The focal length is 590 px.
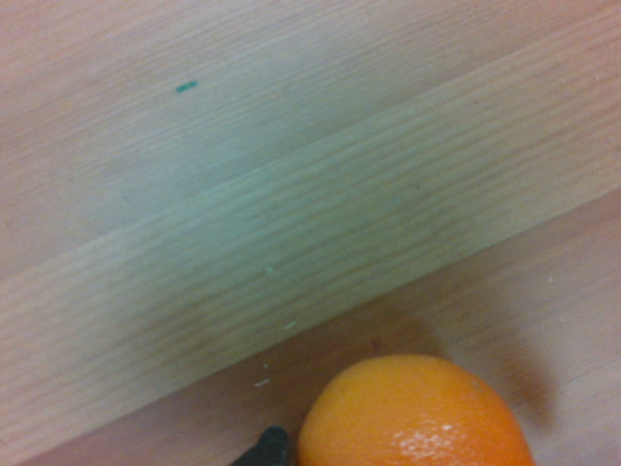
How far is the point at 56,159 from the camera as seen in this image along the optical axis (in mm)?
122

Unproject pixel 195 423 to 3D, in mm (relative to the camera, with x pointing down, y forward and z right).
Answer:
(43, 129, -25)

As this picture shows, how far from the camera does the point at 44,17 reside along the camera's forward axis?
11.9cm

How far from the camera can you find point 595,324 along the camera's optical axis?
5.25 inches

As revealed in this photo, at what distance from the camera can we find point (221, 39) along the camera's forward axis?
0.123 metres

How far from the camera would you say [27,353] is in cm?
12.5

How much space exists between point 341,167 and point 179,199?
35 millimetres

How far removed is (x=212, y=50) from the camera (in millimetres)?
123

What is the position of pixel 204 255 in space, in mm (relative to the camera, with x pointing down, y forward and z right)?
(6, 126, -23)

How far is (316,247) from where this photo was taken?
0.420 ft

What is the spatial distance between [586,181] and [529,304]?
0.030 m

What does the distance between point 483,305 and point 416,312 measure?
0.59 inches

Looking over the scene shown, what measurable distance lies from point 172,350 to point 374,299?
0.045 m

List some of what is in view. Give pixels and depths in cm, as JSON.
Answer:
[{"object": "tiny green fleck", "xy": [185, 86], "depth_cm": 12.3}]

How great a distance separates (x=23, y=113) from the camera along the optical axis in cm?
12.1
